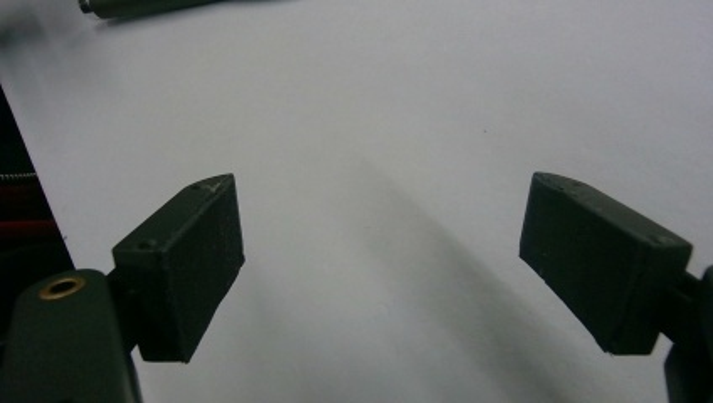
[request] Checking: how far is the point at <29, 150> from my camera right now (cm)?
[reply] 24.1
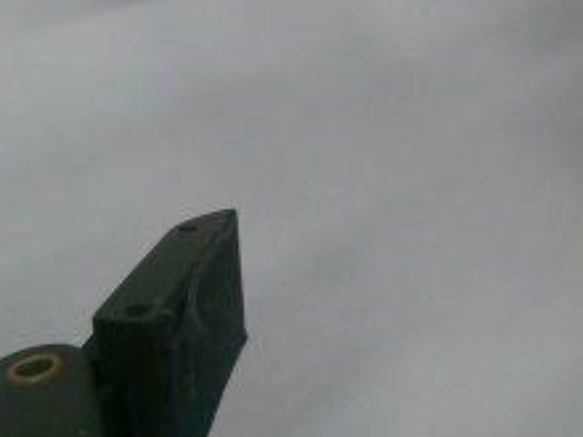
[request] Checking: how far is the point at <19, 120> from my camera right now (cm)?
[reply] 18.8
